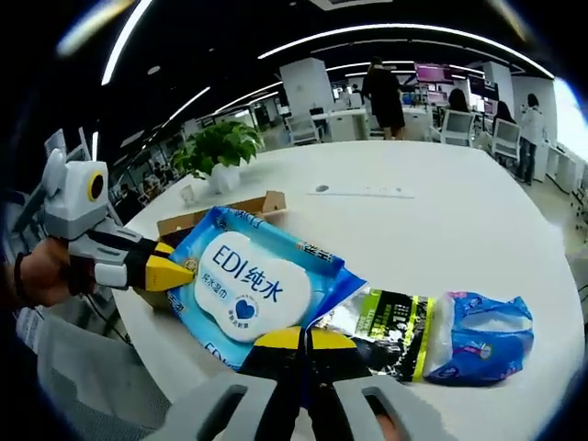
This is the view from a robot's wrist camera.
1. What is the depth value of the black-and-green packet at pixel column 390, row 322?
0.201 m.
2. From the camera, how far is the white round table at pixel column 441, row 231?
0.297 m.
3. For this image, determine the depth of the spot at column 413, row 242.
0.299 m.
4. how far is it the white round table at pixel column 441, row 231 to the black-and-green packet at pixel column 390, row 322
0.213 m.
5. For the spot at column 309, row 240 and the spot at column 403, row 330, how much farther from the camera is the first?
0.188 m.
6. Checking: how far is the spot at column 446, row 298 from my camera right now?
0.167 m.
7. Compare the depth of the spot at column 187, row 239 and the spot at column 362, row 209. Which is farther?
The spot at column 362, row 209.
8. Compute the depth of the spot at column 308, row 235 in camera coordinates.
0.389 m.
